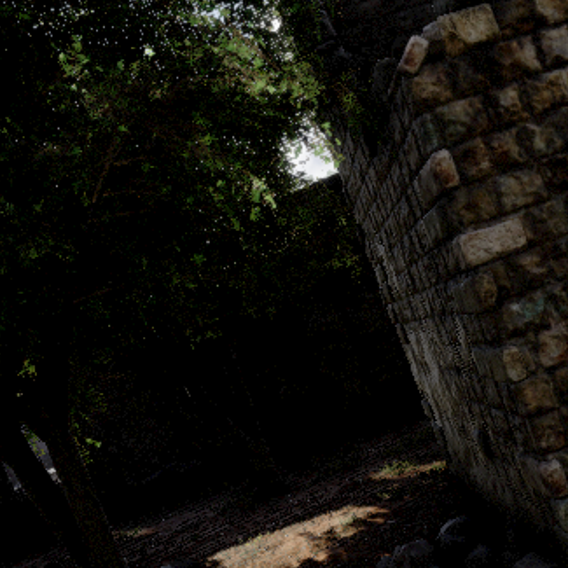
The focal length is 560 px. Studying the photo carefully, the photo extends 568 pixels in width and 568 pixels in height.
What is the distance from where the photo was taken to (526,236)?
5534 mm

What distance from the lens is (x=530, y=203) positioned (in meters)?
5.57

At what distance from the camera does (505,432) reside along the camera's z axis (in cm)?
623

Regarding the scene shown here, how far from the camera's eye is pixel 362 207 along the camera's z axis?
10.4 metres

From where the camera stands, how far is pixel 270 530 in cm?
1112

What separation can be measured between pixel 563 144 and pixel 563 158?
14 centimetres

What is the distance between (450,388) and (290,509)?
18.6 ft

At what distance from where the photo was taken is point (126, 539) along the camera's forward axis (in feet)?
48.6

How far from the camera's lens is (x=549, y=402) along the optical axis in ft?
17.5

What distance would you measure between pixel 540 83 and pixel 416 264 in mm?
2892

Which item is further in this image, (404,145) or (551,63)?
(404,145)

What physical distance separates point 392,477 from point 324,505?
1640mm

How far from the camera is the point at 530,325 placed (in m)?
5.43

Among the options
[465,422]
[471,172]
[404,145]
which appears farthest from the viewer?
[465,422]

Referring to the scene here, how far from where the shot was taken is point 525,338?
17.8 feet

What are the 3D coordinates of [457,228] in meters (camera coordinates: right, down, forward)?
(1.81, -0.56, 5.65)

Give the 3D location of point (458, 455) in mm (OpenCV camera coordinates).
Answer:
(3169, 3091, 9399)

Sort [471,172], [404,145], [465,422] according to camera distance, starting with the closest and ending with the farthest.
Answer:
[471,172] < [404,145] < [465,422]

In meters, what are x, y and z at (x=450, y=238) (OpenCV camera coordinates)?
(1.84, -0.47, 5.96)

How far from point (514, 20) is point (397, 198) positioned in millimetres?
2559

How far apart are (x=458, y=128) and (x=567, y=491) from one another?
12.8ft

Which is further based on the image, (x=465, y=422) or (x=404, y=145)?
(x=465, y=422)
